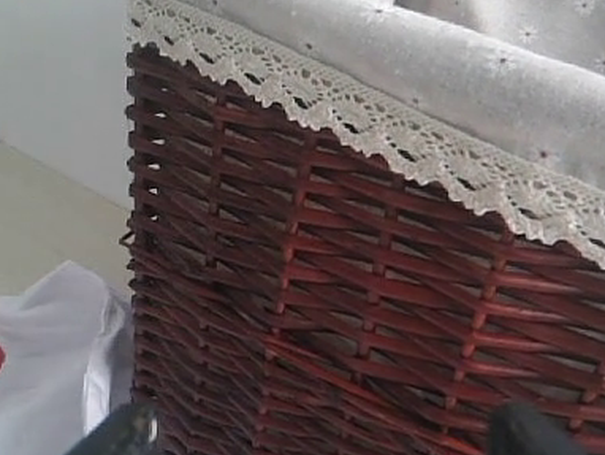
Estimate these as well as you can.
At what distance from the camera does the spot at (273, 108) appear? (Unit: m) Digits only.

0.303

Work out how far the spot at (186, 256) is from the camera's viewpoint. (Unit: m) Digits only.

0.365

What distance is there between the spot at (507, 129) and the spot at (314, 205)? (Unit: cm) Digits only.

8.8

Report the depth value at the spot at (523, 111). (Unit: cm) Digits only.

24.3

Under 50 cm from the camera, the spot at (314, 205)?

yes

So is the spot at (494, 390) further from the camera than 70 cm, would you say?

no

